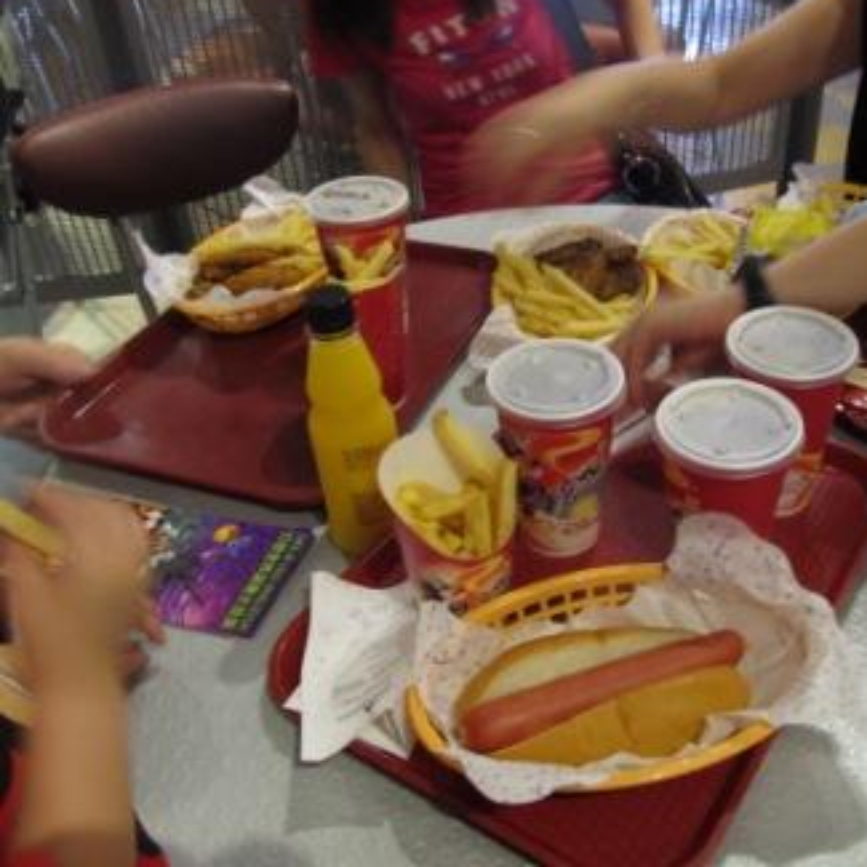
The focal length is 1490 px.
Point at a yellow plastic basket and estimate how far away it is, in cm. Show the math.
Pixel: (564, 606)
Edges: (470, 612), (753, 745)
Apparent span = √((753 - 470)² + (745 - 612)²) = 313 px
Physical span ≈ 19.8 cm
Distance = focal length · physical span / apparent span = 1490 · 19.8 / 313 = 94.3 cm
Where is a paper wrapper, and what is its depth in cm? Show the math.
Pixel: (692, 601)
Edges: (420, 692), (836, 628)
Apparent span = √((836 - 420)² + (692 - 628)²) = 421 px
Physical span ≈ 25.5 cm
Distance = focal length · physical span / apparent span = 1490 · 25.5 / 421 = 90.2 cm
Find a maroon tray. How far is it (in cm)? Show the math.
Pixel: (252, 393)
Edges: (60, 452), (486, 308)
Apparent span = √((486 - 60)² + (452 - 308)²) = 450 px
Physical span ≈ 35.6 cm
Distance = focal length · physical span / apparent span = 1490 · 35.6 / 450 = 117.9 cm
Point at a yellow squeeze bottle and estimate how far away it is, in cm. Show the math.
Pixel: (345, 422)
Edges: (329, 286), (361, 550)
Apparent span = √((361 - 329)² + (550 - 286)²) = 266 px
Physical span ≈ 17.1 cm
Distance = focal length · physical span / apparent span = 1490 · 17.1 / 266 = 95.8 cm
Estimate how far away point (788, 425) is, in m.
0.92
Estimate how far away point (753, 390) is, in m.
0.94
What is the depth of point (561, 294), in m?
1.21
